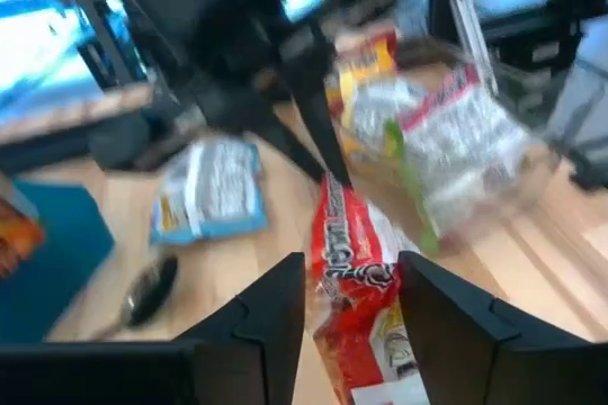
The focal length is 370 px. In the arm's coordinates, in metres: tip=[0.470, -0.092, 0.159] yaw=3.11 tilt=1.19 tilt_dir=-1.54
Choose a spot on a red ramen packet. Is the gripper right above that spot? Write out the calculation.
Red ramen packet: pixel (355, 320)
Spot straight below the gripper: (356, 269)
Gap right in the picture ~ -0.003 m
Gap up in the picture ~ -0.012 m
Picture right, in the arm's axes = (cos(yaw), sin(yaw)) = (cos(3.11), sin(3.11)) = (-1.000, 0.032)
Picture up, in the arm's axes = (-sin(yaw), cos(yaw)) = (-0.032, -1.000)
Move = gap right * picture right + gap up * picture up = -0.003 * (-1.000, 0.032) + (-0.012) * (-0.032, -1.000) = (0.003, 0.012) m
New position = tip + move = (0.470, -0.092) + (0.003, 0.012) = (0.473, -0.080) m
Distance to move = sqrt(0.003**2 + 0.012**2) = 0.012 m
Lined up (within 0.02 m)? 0.012 < 0.02, so yes
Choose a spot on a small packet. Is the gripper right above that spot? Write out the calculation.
Small packet: pixel (209, 201)
Spot straight below the gripper: (356, 269)
Gap right in the picture ~ -0.136 m
Gap up in the picture ~ 0.187 m
Picture right, in the arm's axes = (cos(yaw), sin(yaw)) = (cos(3.11), sin(3.11)) = (-1.000, 0.032)
Picture up, in the arm's axes = (-sin(yaw), cos(yaw)) = (-0.032, -1.000)
Move = gap right * picture right + gap up * picture up = -0.136 * (-1.000, 0.032) + 0.187 * (-0.032, -1.000) = (0.130, -0.191) m
New position = tip + move = (0.470, -0.092) + (0.130, -0.191) = (0.600, -0.283) m
Distance to move = sqrt(0.130**2 + (-0.191)**2) = 0.231 m
Lined up (within 0.02 m)? 0.231 >= 0.02, so no
